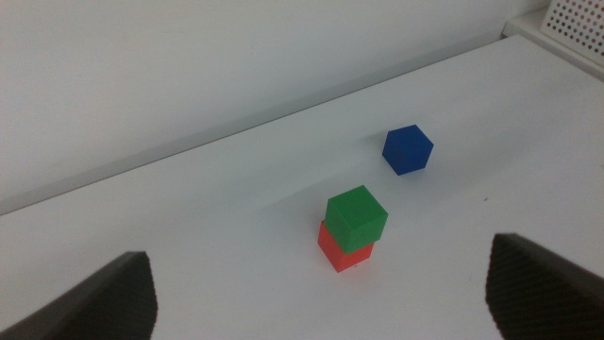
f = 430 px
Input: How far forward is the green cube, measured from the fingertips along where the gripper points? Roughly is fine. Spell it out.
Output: twelve inches
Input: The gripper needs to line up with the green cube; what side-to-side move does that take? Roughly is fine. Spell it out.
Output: two inches right
